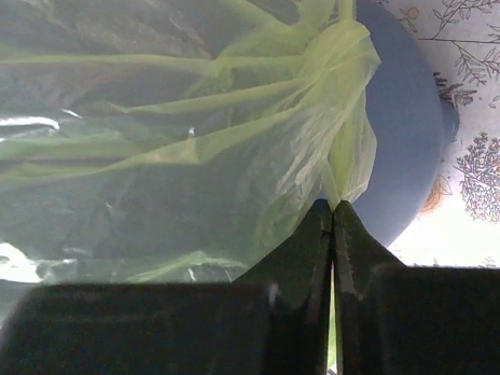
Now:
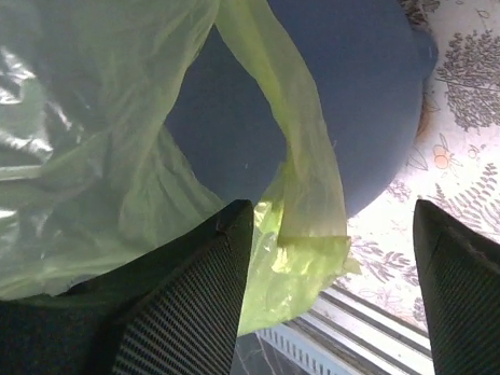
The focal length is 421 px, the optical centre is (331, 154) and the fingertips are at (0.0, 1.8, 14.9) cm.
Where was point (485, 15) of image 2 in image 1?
out of view
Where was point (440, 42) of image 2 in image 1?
[465, 135]
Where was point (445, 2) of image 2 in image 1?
[478, 101]
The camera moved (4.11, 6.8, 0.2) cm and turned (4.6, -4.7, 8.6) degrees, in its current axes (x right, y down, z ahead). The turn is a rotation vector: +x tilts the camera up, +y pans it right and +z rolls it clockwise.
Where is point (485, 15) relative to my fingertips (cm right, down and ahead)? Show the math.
Same point in image 1: out of view, so can't triangulate
Depth ≈ 25.1 cm
Right of the camera ≈ 9.3 cm
Down from the camera ≈ -8.4 cm
From the fingertips = (right, down, depth) − fingertips = (9.3, -8.4, 25.1) − (0.0, 1.8, 14.9) = (9.3, -10.2, 10.2) cm
Between the fingers? no
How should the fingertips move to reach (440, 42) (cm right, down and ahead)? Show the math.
Same point in image 1: (465, 135)
Lens distortion: small
Corrected for the turn = (465, 135) rotated by (-4.6, 4.7, -8.6) degrees = (502, 146)
Disparity in y = 146 − 42 = 104 px
Pixels from centre = 146 − 154 = -8 px
Depth = (focal length × move down − pixels from centre × move ahead) / disparity = (421 × 6.8 − (-8) × 0.2) / 104 = (2862.8 − (-1.6)) / 104 = 2864.4 / 104 = 27.5 cm
Right of the camera = (x − centre x) × depth / focal length = (440 − 331) × 27.5 / 421 = 7.1 cm
Down from the camera = (y − centre y) × depth / focal length = (42 − 154) × 27.5 / 421 = -7.3 cm
From the fingertips = (right, down, depth) − fingertips = (7.1, -7.3, 27.5) − (0.0, 1.8, 14.9) = (7.1, -9.1, 12.6) cm
Between the fingers? no
